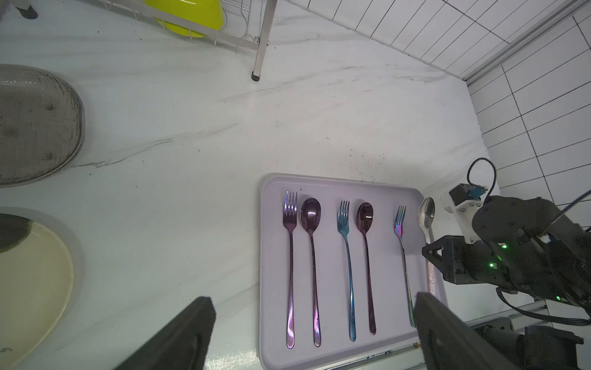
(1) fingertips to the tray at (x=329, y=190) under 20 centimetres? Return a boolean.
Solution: False
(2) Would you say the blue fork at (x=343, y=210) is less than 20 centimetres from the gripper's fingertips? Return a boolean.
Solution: False
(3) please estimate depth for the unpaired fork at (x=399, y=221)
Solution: Maybe 44.1 centimetres.
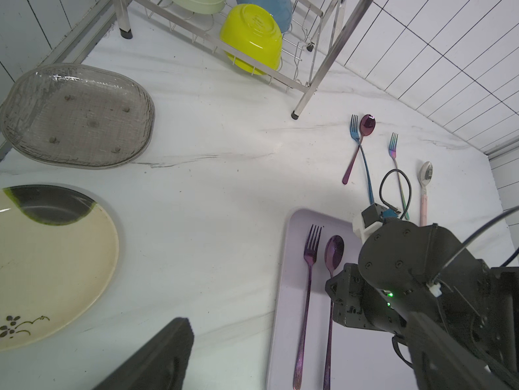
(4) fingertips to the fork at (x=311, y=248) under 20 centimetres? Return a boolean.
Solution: False
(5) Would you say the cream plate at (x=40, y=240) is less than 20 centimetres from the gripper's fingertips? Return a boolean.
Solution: False
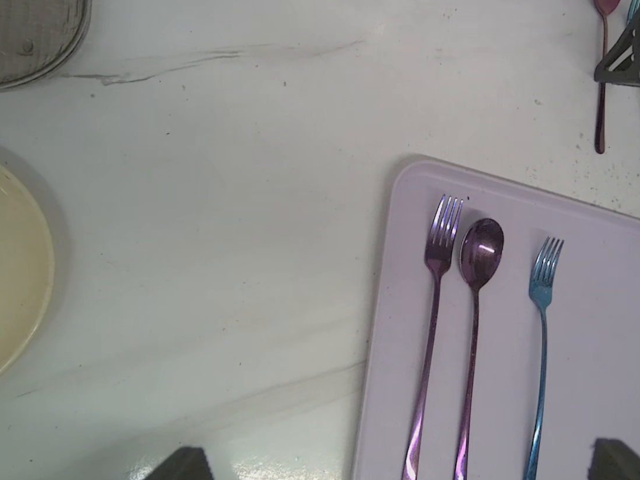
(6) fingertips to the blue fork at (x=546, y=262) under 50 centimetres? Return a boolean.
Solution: True
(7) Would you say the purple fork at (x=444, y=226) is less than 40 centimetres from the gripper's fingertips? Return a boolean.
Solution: True
